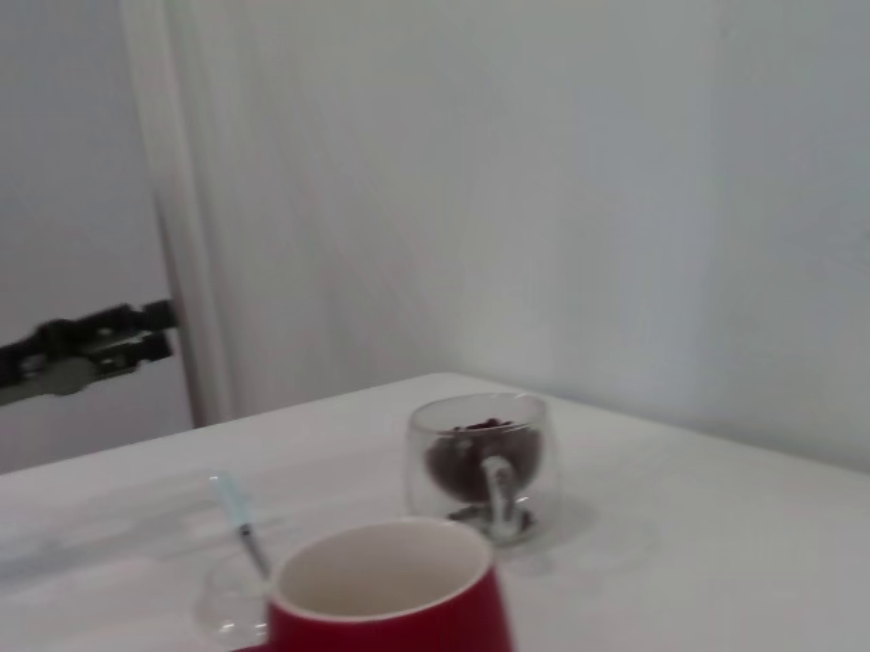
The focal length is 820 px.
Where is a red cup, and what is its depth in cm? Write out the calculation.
Pixel: (409, 584)
Edge pixels: (271, 585), (498, 585)
Size in pixels = 498 - 271 = 227 px
Physical size: about 8.0 cm
Distance from the camera = focal length * physical size / size in pixels = 820 * 8.0 / 227 = 28.9 cm
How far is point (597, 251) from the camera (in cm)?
76.5
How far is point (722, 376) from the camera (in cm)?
67.4
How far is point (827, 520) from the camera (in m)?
0.50
